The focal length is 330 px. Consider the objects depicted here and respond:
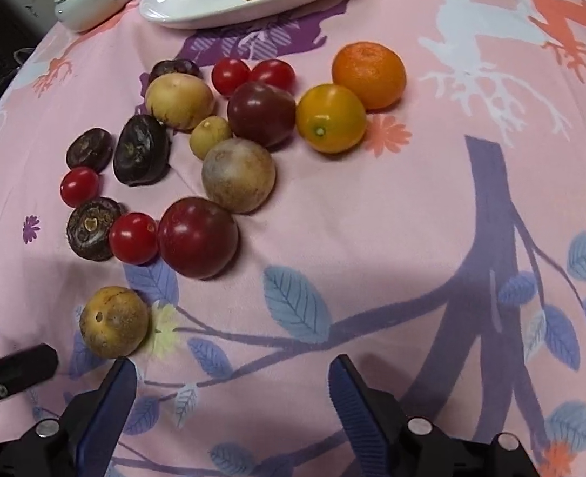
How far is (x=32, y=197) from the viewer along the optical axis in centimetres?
24.1

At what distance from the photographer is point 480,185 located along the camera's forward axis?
0.524 feet

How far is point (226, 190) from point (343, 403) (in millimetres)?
114

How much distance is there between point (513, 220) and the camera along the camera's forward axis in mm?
149

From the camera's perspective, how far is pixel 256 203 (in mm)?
172

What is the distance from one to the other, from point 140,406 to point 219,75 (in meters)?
0.215

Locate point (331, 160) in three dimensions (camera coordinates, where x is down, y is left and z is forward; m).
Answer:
(-0.044, -0.022, 0.184)

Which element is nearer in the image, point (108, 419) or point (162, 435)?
point (108, 419)

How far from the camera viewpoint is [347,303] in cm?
15.4

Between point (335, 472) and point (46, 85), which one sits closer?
point (335, 472)

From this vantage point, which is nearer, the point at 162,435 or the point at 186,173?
the point at 162,435

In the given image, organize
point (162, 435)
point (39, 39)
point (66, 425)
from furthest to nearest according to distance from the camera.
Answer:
point (39, 39), point (162, 435), point (66, 425)

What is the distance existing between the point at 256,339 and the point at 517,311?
5.24 inches

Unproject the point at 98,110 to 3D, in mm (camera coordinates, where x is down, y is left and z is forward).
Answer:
(-129, 178, 261)

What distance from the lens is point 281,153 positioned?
193 millimetres

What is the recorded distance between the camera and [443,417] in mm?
124

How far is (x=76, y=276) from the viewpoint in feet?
0.642

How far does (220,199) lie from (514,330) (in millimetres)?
163

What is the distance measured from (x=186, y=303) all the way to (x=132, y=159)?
102 millimetres

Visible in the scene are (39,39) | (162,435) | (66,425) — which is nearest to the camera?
(66,425)

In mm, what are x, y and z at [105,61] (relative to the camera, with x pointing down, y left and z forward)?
(-211, 201, 297)

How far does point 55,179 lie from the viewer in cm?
24.1

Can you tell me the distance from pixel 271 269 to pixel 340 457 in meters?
0.098
